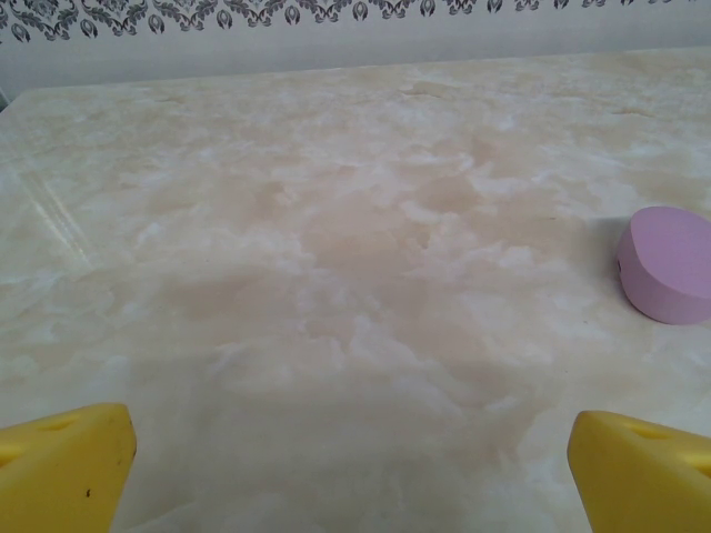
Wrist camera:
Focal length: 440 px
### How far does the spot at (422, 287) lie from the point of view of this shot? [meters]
Approximately 0.22 m.

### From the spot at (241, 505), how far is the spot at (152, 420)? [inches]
roughly 2 in

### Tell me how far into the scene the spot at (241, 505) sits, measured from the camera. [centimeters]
Roughly 15 cm from the viewpoint.

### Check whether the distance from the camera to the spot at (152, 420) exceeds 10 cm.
yep

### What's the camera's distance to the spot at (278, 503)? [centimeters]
Looks like 15 cm.

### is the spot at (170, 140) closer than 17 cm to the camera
nope

